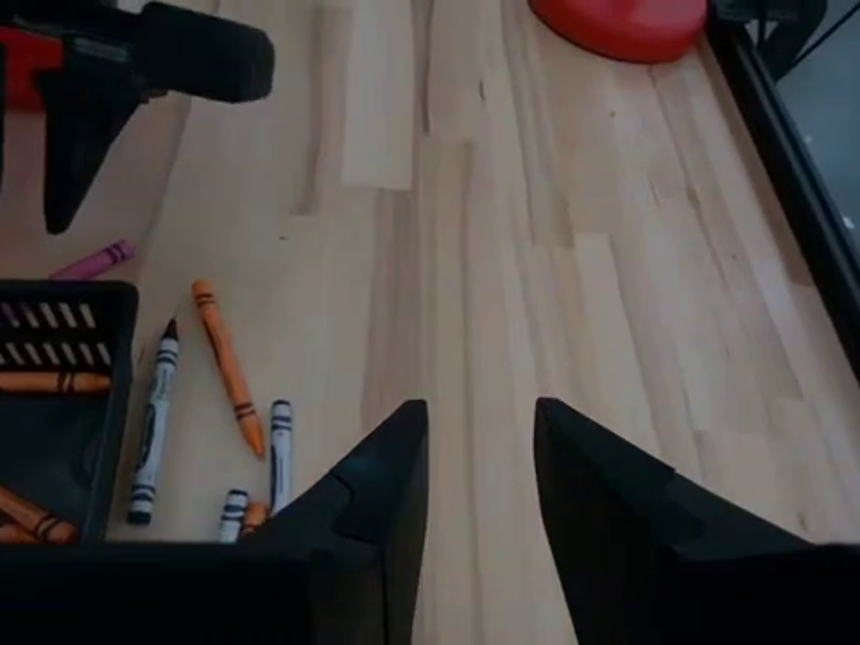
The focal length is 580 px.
Using the black basket near (40, 441) as the origin, is the magenta crayon near (117, 253) up or down along the image's vertical axis?
[A] up
[B] down
Answer: [A]
Which way along the left-right axis of the frame is the hand from the orange crayon near (203, 289)?
[A] left
[B] right
Answer: [B]
Is the gripper to the right or left of the black basket near (40, 441) in the image?
[A] left
[B] right
Answer: [B]
Quick one: left or right to line the gripper up with the magenta crayon near (117, 253)?
[A] right
[B] left
Answer: [B]
i'm wondering: would 10cm forward leave the fingertips short of the magenta crayon near (117, 253)?
[A] Yes
[B] No
Answer: [A]
in the photo, does the orange crayon near (203, 289) have to go down or up to get to the black basket near (40, 441)?
[A] down
[B] up
Answer: [A]
